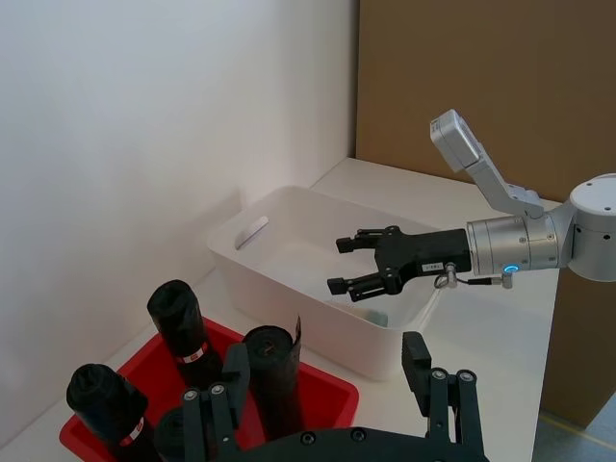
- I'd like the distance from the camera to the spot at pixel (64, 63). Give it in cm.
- Estimated at 36.5 cm.
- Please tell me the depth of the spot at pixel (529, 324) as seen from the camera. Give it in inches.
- It's roughly 20.7 in from the lens.
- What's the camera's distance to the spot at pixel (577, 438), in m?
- It's roughly 1.021 m from the lens.
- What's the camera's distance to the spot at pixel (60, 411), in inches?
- The spot at pixel (60, 411) sits about 17.7 in away.
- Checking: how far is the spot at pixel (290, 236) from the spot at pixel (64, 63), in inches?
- Just about 16.0 in.
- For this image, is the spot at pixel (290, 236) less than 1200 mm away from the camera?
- yes
